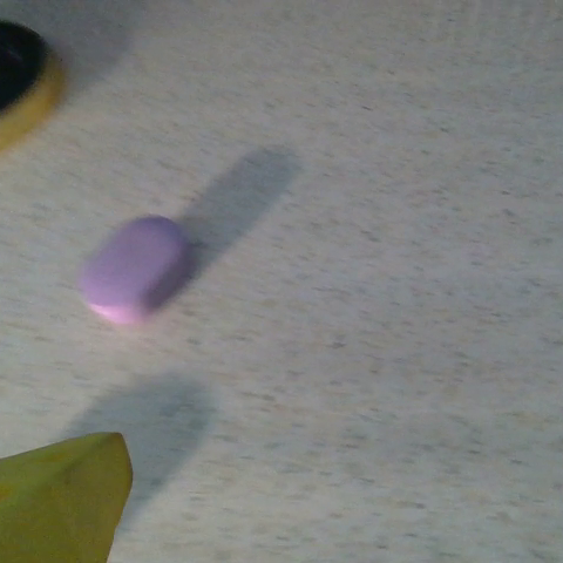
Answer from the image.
[request] The gripper needs to line up with the purple case at (133, 268); what side-to-side move does that take?
[reply] left 109 mm
[request] fingertips to the purple case at (133, 268), forward component along the gripper's pointing direction only?
[reply] 138 mm
